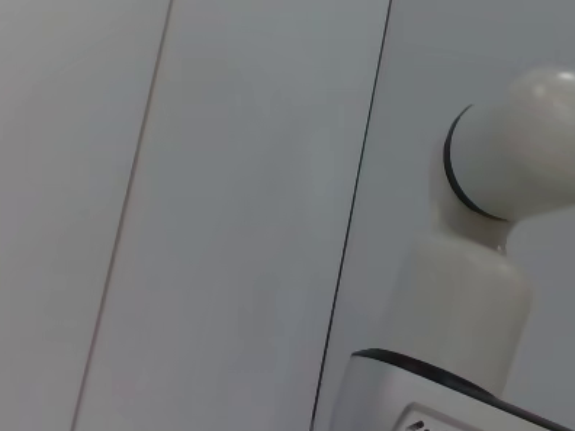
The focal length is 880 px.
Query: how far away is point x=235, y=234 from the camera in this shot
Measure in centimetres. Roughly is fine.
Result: 84 centimetres
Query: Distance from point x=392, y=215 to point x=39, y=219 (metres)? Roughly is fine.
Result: 0.49 metres
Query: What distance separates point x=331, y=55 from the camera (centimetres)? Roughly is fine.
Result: 97 centimetres
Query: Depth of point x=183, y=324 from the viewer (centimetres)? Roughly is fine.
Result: 79 centimetres
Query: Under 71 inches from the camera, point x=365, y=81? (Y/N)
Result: Y
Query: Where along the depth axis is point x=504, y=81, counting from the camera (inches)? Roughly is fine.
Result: 39 inches
